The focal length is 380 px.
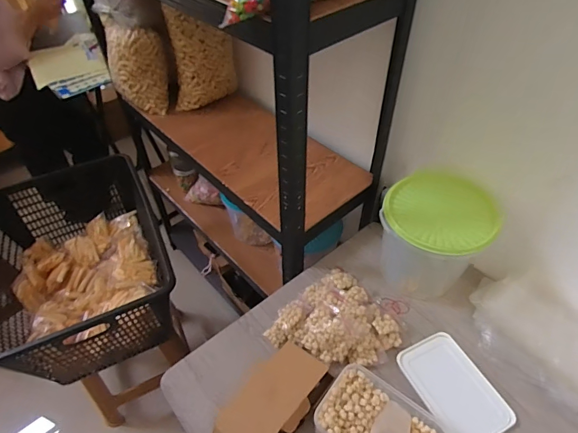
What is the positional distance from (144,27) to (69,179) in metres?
0.52

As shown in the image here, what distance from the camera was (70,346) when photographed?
0.84 metres

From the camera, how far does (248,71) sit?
1.22 m

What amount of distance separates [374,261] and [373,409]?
13.67 inches

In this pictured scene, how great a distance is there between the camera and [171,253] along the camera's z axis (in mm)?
1872

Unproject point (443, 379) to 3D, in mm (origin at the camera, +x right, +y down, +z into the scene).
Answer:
(292, 308, 735)

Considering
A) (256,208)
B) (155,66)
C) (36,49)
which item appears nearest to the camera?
(256,208)

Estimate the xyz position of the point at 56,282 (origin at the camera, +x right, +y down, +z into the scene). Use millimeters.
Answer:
(-654, 185, 1060)

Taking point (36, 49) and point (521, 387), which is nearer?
point (521, 387)

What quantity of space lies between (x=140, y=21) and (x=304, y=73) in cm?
68.8

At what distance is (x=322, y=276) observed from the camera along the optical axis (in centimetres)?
88.4

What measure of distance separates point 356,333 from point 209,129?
768 mm

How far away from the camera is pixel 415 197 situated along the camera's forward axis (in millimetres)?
795

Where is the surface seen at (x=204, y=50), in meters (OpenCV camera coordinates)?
(-0.240, -0.473, 1.087)

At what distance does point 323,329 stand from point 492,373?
32.5 centimetres

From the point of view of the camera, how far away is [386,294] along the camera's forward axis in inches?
33.50

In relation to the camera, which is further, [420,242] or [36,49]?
[36,49]

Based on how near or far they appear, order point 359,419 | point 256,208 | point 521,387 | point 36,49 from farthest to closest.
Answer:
point 36,49
point 256,208
point 521,387
point 359,419

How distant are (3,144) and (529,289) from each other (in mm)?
2784

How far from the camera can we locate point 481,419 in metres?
0.68

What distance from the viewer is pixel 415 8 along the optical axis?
0.69 m

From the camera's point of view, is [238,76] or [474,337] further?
[238,76]

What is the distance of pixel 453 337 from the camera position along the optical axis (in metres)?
0.79
